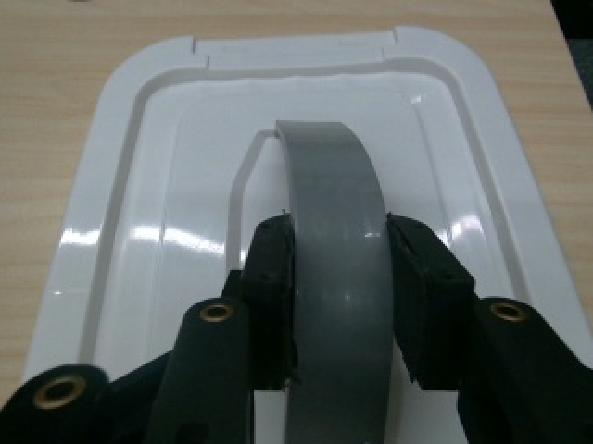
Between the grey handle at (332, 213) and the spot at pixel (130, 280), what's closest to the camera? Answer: the grey handle at (332, 213)
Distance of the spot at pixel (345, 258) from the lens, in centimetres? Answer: 9.0 centimetres
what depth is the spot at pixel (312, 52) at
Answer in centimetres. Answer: 18.6 centimetres
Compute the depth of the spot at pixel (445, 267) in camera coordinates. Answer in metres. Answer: 0.077 metres
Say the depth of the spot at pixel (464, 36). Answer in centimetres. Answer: 19.7 centimetres
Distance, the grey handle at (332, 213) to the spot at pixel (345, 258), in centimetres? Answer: 1.1 centimetres
